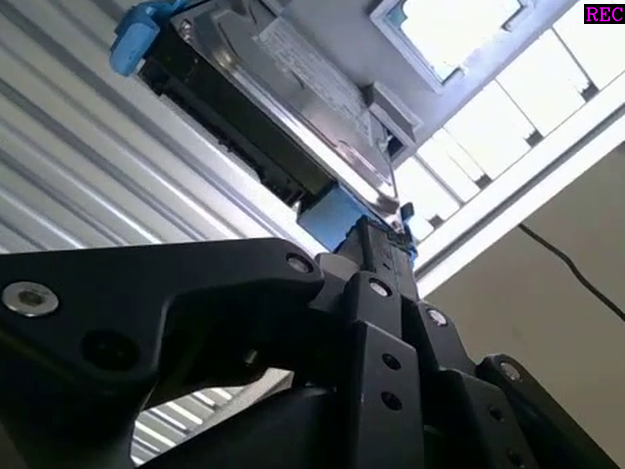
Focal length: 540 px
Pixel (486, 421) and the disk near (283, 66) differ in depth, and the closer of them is pixel (486, 421).
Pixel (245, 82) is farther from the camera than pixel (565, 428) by 70 mm.
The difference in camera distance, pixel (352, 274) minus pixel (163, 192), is -223 mm.
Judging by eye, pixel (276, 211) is 358 mm from the camera.
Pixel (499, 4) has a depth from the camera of 274 mm.
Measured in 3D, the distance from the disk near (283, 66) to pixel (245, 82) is 40 mm.
